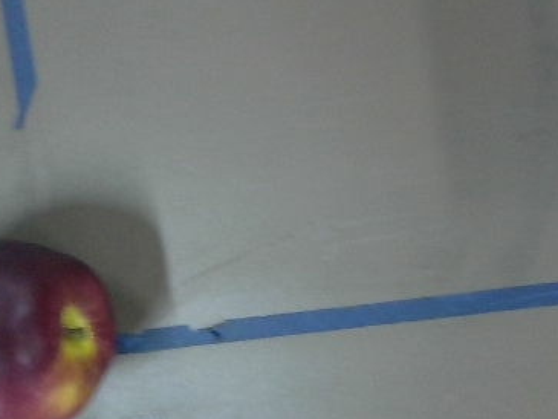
(1) In this picture, how far from the camera is the spot at pixel (395, 378)? I need it in centimeters. Round it. Format: JSON
Solution: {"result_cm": 31}
(2) Depth to the spot at pixel (338, 106), please. I need it in centimeters. Round it. Format: JSON
Solution: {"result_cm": 29}
(3) Tell me the distance between the camera and the spot at pixel (390, 387). I need it in centimeters. Round it. Format: JSON
Solution: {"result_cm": 31}
(4) From where this photo was taken, how far away is the spot at pixel (184, 6)? I need it in centimeters. Round it. Format: JSON
Solution: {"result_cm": 30}
(5) Compare the depth of the spot at pixel (263, 412) and the spot at pixel (17, 288). Which is farther? Format: JSON
Solution: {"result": "spot at pixel (263, 412)"}
(6) Estimate depth: the spot at pixel (324, 309). I need it in centimeters. Round it. Format: JSON
Solution: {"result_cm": 31}
